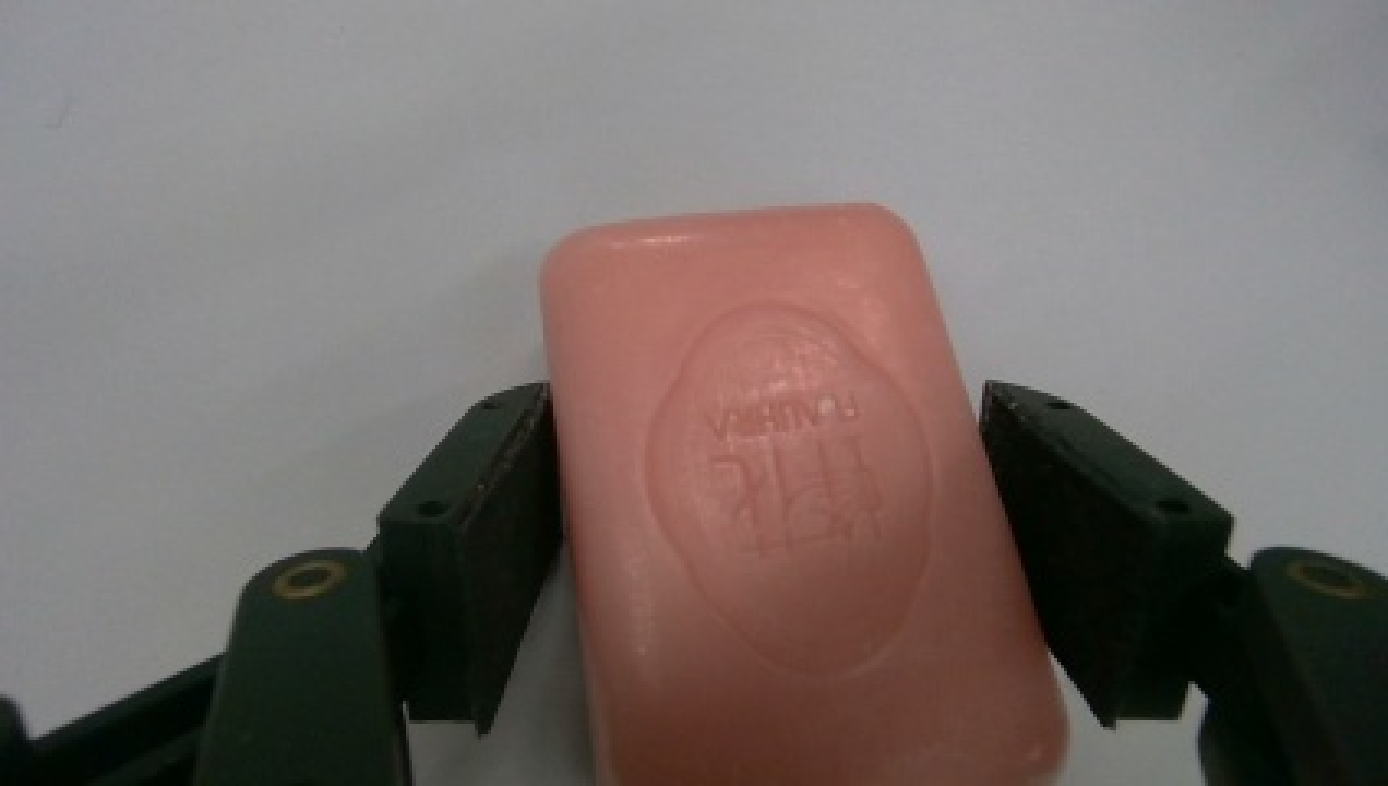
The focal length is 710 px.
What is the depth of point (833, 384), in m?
0.09
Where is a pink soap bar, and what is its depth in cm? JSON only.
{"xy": [816, 650], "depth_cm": 6.8}
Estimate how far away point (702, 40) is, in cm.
14.1
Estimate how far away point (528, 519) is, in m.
0.08
